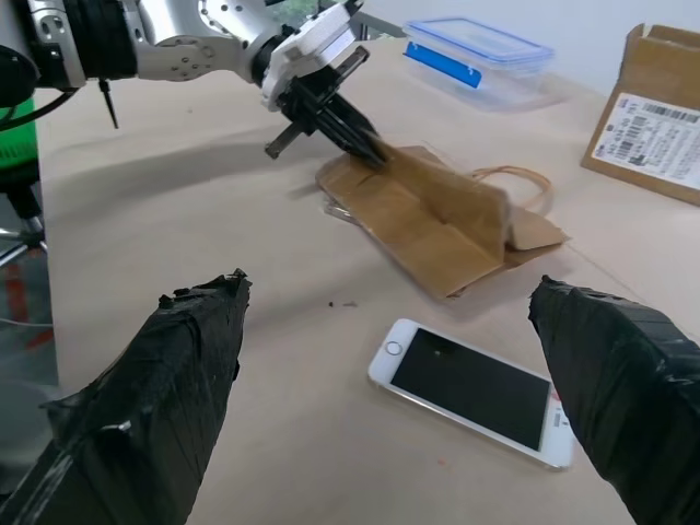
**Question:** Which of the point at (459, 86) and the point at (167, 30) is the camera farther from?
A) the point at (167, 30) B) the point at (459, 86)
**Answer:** B

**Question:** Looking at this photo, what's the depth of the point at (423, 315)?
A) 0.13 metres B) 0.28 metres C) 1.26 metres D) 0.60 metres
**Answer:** B

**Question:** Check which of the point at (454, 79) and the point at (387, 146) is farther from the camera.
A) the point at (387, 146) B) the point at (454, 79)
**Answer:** B

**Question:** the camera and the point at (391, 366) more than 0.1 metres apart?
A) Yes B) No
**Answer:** A

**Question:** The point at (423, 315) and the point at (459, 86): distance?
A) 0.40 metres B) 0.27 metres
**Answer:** A

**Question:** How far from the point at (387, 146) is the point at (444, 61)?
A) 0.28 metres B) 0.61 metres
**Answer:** A

